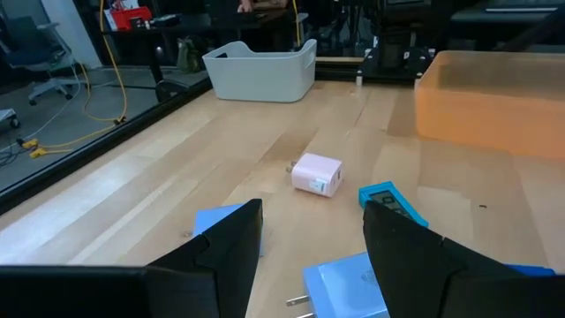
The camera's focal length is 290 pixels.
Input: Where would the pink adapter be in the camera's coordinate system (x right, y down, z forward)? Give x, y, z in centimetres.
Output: (3.2, 1.4, 29.0)
